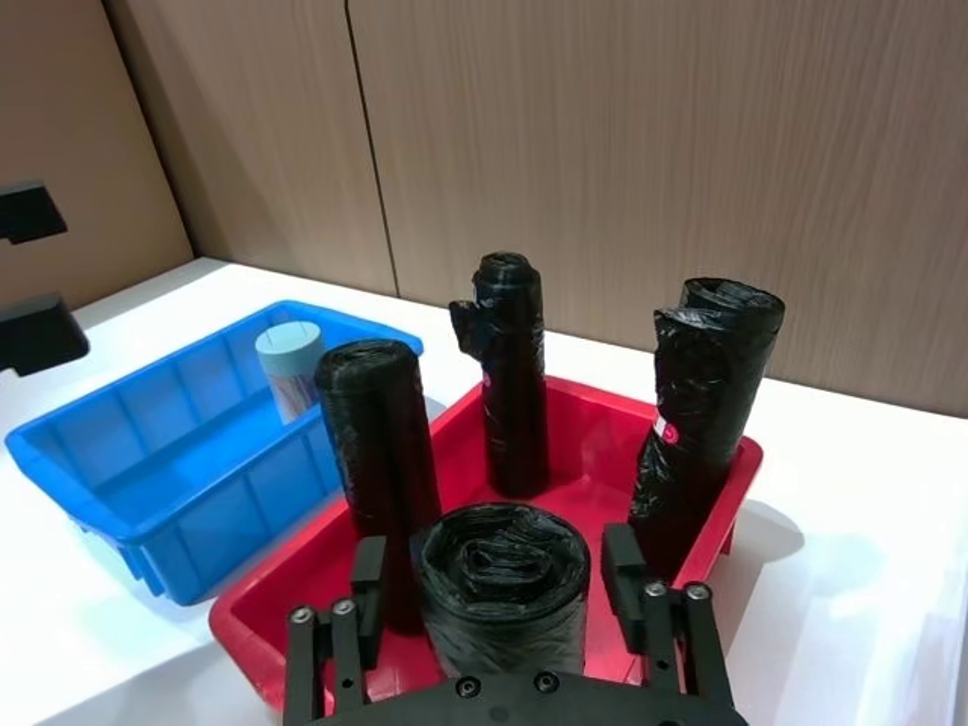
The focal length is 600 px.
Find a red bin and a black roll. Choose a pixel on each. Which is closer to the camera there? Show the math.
Red bin: at (604, 471), depth ≈ 39.6 cm
Black roll: at (501, 583), depth ≈ 15.3 cm
Depths: 15.3 < 39.6
Closer: black roll
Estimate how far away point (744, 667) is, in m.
0.295
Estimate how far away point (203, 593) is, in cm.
35.3
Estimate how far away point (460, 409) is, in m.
0.379
